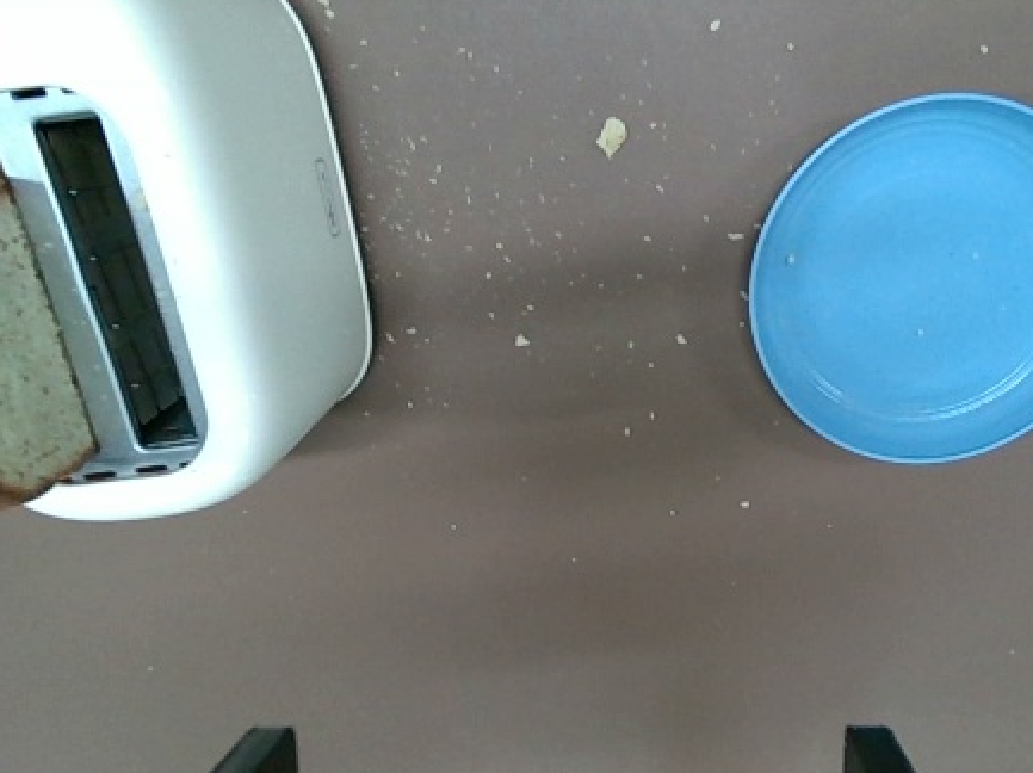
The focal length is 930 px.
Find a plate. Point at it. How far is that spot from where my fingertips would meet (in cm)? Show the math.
Where the fingertips would meet: pixel (575, 746), depth ~ 16.4 cm
Plate: pixel (941, 261), depth ~ 49.8 cm
Forward = object depth - fingertip depth = 49.8 - 16.4 = 33.4 cm
Right of the fingertips ~ 17.6 cm
Down from the fingertips ~ -13.6 cm
Total distance = sqrt(forward**2 + right**2 + down**2) = sqrt(33.4**2 + 17.6**2 + (-13.6)**2) = 40.1 cm
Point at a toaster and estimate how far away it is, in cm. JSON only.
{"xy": [139, 87], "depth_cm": 32.3}
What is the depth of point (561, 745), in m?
0.615
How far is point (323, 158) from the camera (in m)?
0.451
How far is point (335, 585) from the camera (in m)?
0.574
